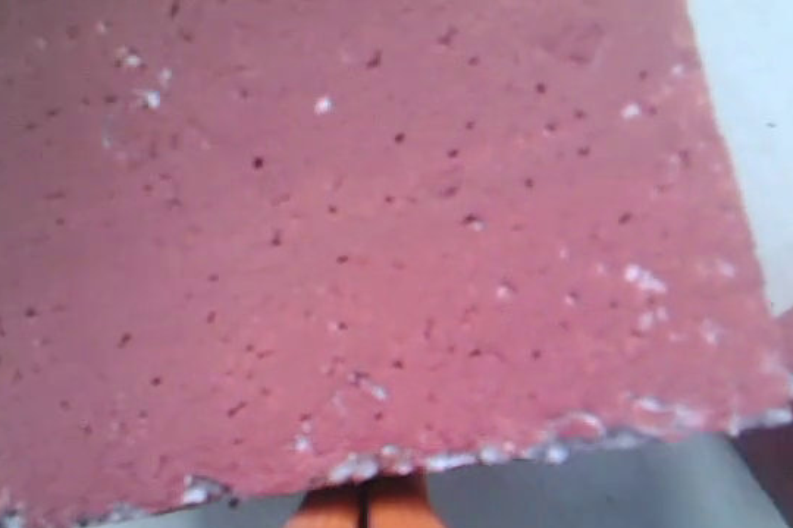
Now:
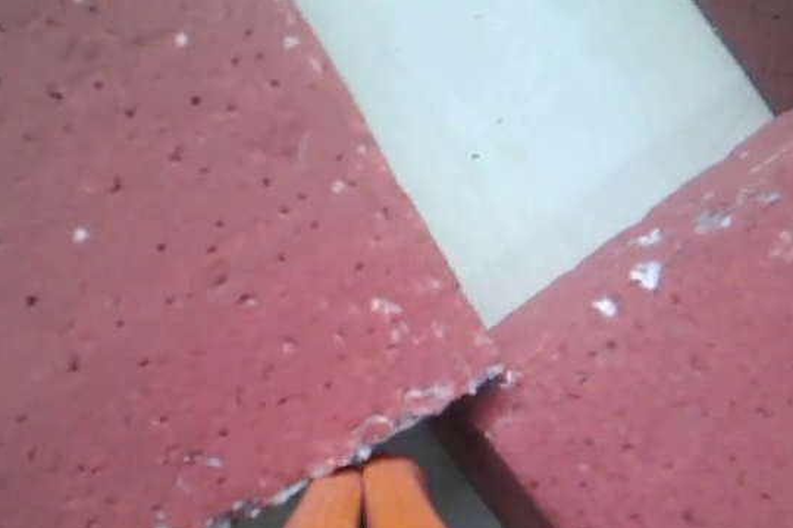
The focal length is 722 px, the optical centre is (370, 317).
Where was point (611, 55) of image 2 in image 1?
out of view
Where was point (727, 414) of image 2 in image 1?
out of view
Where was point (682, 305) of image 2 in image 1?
out of view
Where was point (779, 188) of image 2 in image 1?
out of view
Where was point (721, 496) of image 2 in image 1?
out of view
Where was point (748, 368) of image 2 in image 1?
out of view
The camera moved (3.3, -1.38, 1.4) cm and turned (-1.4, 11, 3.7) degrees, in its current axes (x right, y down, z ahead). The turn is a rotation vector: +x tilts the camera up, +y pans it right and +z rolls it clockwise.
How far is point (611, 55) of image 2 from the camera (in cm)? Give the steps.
Same point in image 1: out of view, so can't triangulate
Depth ≈ 18.2 cm
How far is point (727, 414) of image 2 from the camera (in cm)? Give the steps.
Same point in image 1: out of view, so can't triangulate
Depth ≈ 12.8 cm
